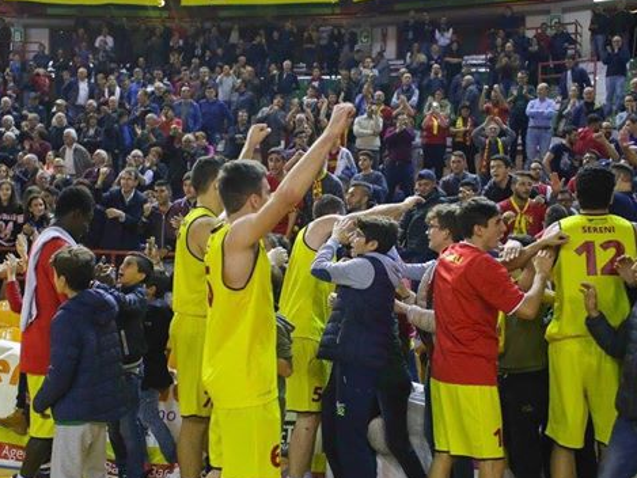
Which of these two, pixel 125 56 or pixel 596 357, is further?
pixel 125 56

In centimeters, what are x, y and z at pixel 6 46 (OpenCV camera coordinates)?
(-866, -532, 2504)

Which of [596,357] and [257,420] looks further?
[596,357]

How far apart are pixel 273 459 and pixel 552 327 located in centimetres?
195

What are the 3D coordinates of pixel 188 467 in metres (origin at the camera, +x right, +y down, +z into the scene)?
(-0.81, 1.42, 5.53)

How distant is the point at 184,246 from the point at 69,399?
1.16 m

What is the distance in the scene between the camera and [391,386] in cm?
577

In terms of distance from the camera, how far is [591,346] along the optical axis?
207 inches

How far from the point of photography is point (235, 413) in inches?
174

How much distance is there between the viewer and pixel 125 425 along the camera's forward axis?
253 inches

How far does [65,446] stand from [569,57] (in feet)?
51.5

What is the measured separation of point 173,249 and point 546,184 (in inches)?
188

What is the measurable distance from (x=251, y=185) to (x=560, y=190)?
6.23m

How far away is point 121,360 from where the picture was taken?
5468 millimetres

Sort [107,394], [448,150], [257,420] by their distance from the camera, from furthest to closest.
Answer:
[448,150]
[107,394]
[257,420]

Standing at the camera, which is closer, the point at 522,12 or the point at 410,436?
the point at 410,436

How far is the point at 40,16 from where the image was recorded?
27545 millimetres

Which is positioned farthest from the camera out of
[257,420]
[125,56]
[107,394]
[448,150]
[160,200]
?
[125,56]

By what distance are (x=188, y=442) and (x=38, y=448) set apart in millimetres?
1004

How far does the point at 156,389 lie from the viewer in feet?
21.8

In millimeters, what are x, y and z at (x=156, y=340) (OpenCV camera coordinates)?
(-1194, 748, 6632)

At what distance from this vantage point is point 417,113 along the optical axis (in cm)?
1804

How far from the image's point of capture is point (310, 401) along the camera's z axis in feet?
20.1
